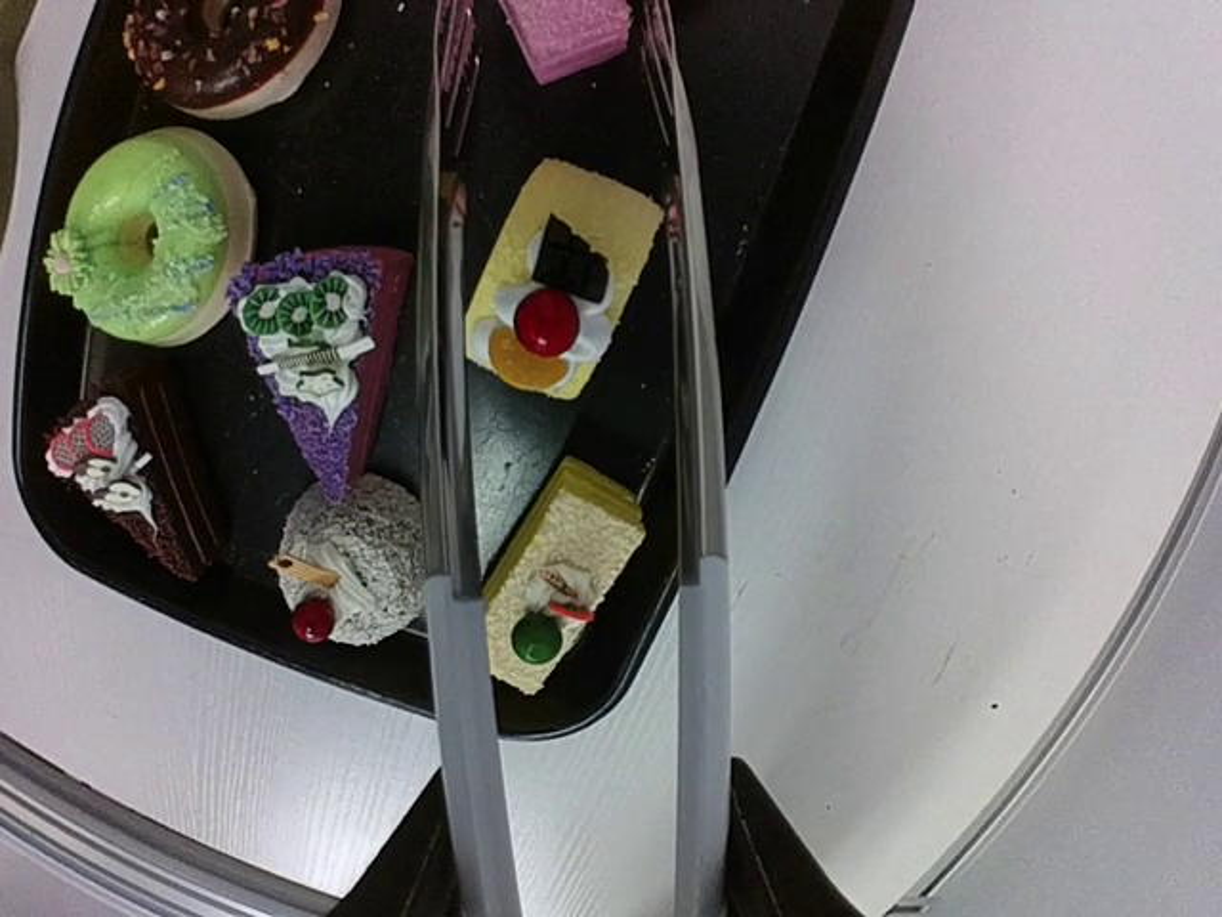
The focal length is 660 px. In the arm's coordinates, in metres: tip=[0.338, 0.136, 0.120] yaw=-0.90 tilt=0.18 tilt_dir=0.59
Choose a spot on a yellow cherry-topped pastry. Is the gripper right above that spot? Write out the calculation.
Yellow cherry-topped pastry: pixel (558, 268)
Where the gripper would land: (587, 557)
Error right in the image ≈ -0.005 m
Error up in the image ≈ 0.077 m
Image right, in the arm's axes = (cos(yaw), sin(yaw)) = (cos(-0.90), sin(-0.90)) = (0.622, -0.783)
Image up, in the arm's axes = (-sin(yaw), cos(yaw)) = (0.783, 0.622)
Move = error right * image right + error up * image up = -0.005 * (0.622, -0.783) + 0.077 * (0.783, 0.622) = (0.057, 0.052) m
Goal = tip + move = (0.338, 0.136) + (0.057, 0.052) = (0.395, 0.188) m
Distance to move = sqrt(0.057^2 + 0.052^2) = 0.077 m
Lined up (within 0.02 m)? 0.077 >= 0.02, so no
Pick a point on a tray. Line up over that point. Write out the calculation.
Tray: pixel (774, 172)
Where the gripper would land: (587, 557)
Error right in the image ≈ 0.057 m
Error up in the image ≈ 0.108 m
Image right, in the arm's axes = (cos(yaw), sin(yaw)) = (cos(-0.90), sin(-0.90)) = (0.622, -0.783)
Image up, in the arm's axes = (-sin(yaw), cos(yaw)) = (0.783, 0.622)
Move = error right * image right + error up * image up = 0.057 * (0.622, -0.783) + 0.108 * (0.783, 0.622) = (0.120, 0.023) m
Goal = tip + move = (0.338, 0.136) + (0.120, 0.023) = (0.458, 0.159) m
Distance to move = sqrt(0.120^2 + 0.023^2) = 0.122 m
Lined up to begin with (within 0.02 m)? 0.122 >= 0.02, so no
